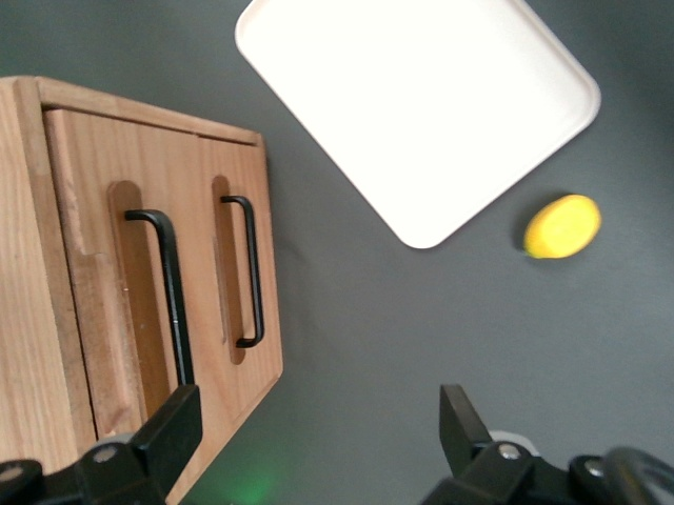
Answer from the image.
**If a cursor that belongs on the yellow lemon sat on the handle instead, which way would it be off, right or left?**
left

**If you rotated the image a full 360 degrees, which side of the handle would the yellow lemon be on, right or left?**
right

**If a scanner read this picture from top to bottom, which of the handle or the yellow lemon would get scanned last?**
the handle

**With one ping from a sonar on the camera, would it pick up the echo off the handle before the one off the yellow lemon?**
yes

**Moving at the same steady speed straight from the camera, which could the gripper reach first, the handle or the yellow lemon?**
the handle

